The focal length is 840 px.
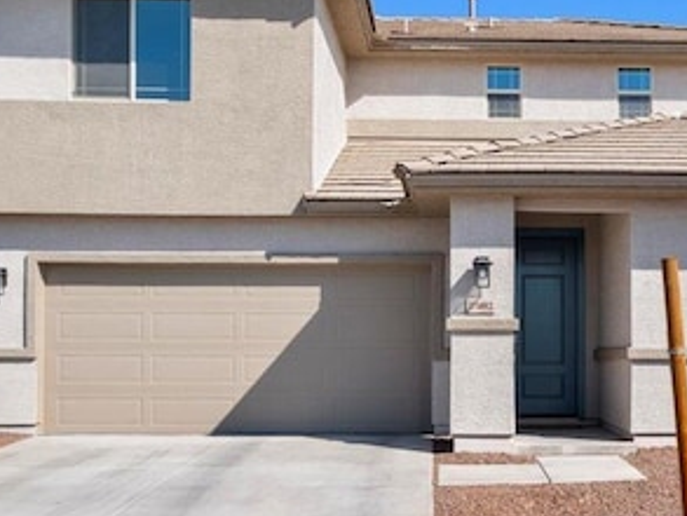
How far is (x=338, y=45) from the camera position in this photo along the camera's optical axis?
1552 centimetres

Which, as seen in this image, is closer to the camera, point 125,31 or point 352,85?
point 125,31

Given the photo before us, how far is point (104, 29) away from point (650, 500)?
10.5 metres

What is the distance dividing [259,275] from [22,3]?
206 inches

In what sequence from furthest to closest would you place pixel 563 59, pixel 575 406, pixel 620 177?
pixel 563 59 → pixel 575 406 → pixel 620 177

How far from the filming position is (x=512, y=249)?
35.4ft

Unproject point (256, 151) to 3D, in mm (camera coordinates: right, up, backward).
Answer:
(-1217, 1545, -12956)

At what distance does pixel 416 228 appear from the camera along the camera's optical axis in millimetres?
12547

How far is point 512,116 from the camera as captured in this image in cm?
1582

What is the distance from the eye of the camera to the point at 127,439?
12.6 meters

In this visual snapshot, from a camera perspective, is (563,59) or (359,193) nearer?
(359,193)

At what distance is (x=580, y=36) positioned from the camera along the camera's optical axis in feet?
51.9

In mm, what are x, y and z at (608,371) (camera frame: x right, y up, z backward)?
(3803, -1627, -11666)

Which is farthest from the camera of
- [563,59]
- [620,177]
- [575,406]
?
[563,59]

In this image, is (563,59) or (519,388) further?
(563,59)

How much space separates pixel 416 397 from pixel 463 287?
242 cm

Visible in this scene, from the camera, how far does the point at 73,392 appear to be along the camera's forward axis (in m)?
13.2

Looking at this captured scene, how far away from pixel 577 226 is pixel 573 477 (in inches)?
197

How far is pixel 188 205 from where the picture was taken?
12990 mm

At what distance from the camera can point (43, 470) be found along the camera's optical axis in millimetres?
10451

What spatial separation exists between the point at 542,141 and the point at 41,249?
294 inches

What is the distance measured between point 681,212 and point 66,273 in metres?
8.90

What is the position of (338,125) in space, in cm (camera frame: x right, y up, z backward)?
(-3, 230, -1525)
